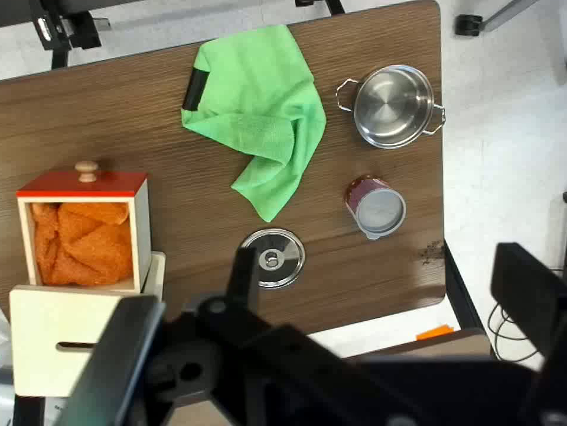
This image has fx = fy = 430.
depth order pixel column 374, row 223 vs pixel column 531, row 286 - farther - pixel column 374, row 223
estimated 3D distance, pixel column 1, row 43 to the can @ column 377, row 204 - 105.8 cm
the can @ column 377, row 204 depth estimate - 54.8 cm
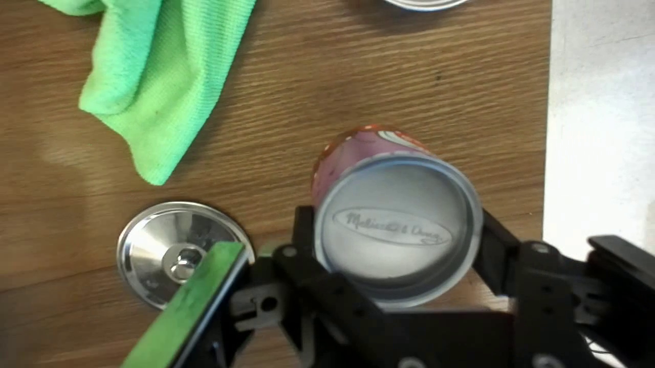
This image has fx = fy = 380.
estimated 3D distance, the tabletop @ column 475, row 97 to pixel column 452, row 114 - 1.7 cm
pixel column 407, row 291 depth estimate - 16.0 cm
